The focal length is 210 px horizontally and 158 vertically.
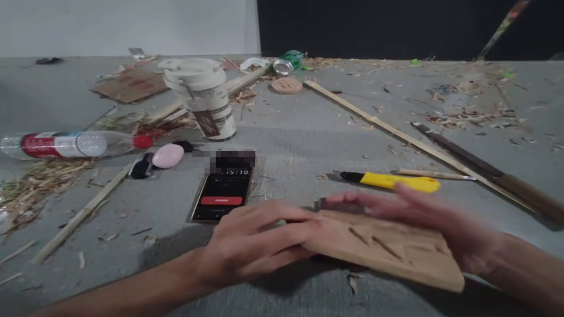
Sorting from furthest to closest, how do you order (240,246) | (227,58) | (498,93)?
(227,58)
(498,93)
(240,246)

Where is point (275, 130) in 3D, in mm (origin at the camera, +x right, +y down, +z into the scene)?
(-13, -83, 455)

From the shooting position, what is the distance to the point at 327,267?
0.268 meters

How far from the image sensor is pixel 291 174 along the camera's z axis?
0.372 m

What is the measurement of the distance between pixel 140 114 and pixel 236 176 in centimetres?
35.1

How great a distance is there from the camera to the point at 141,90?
57.3 centimetres

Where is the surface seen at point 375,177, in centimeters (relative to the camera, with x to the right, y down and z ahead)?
(15.2, 4.1, 33.9)

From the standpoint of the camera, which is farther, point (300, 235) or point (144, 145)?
point (144, 145)

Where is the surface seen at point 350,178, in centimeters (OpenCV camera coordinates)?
(11.8, 4.4, 35.8)

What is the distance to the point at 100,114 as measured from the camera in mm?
506

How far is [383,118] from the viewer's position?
18.48 inches

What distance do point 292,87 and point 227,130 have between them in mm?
276

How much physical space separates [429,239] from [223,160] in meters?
0.333

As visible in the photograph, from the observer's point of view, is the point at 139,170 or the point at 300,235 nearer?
the point at 300,235

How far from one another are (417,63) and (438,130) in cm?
42.8

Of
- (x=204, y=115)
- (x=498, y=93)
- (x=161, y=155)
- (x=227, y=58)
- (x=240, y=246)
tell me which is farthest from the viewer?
(x=227, y=58)

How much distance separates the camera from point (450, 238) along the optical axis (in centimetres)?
19.6

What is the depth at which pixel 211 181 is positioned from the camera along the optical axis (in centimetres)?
35.6

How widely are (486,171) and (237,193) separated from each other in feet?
1.392

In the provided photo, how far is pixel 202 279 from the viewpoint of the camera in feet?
0.665

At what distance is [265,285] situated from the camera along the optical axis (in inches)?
10.11

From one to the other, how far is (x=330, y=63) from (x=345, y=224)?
716 millimetres
